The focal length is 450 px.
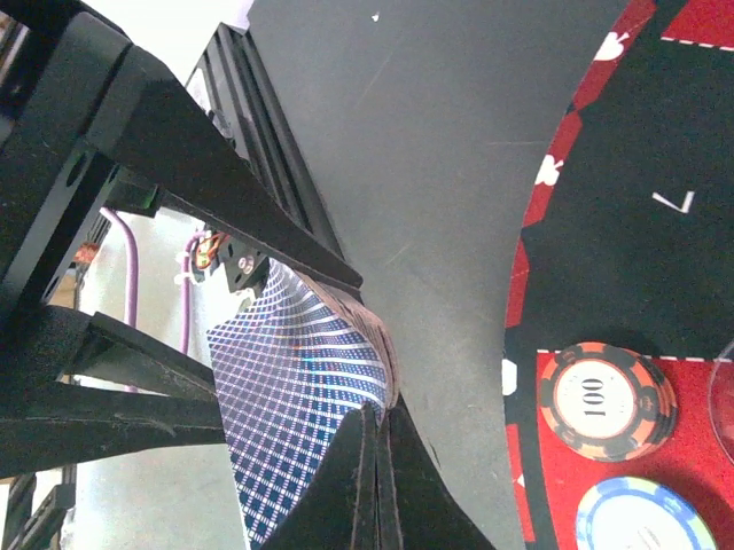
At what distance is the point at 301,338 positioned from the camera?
0.122 metres

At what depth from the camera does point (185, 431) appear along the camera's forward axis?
0.376 feet

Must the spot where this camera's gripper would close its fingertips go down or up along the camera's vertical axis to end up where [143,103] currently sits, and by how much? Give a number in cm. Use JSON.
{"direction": "up", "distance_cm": 6.4}

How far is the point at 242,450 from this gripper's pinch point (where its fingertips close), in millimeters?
40

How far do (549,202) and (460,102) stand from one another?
91 millimetres

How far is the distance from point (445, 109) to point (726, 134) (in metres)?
0.142

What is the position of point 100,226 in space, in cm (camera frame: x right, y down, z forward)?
(-48.7, -9.3, 82.7)

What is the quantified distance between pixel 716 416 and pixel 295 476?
135mm

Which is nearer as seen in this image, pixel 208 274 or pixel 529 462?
pixel 529 462

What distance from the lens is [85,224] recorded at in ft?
0.417

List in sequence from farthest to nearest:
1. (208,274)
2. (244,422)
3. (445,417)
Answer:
1. (208,274)
2. (445,417)
3. (244,422)

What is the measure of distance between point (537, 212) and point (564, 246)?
0.022 meters

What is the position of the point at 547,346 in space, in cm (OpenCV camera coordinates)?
(7.8, 3.0, 18.9)

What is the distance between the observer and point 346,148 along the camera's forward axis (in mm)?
328

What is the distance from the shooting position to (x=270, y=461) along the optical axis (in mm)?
109

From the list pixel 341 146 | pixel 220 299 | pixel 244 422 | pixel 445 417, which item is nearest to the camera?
pixel 244 422

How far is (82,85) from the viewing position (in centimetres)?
7.6

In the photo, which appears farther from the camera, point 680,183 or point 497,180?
point 497,180

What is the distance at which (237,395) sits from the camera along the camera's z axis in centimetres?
12.8

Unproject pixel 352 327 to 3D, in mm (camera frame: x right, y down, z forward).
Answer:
(-2, 11, 100)

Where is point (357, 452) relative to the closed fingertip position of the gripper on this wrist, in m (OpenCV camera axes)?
(-0.004, -0.005, -0.023)

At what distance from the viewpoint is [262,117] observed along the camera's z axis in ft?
1.465

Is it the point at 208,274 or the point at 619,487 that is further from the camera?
the point at 208,274

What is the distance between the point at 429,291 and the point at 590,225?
0.287ft

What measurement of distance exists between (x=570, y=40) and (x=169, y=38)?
0.552 meters

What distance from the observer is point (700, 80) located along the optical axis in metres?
0.170

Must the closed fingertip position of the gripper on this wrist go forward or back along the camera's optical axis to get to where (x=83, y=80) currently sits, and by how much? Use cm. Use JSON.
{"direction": "back", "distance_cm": 1.9}
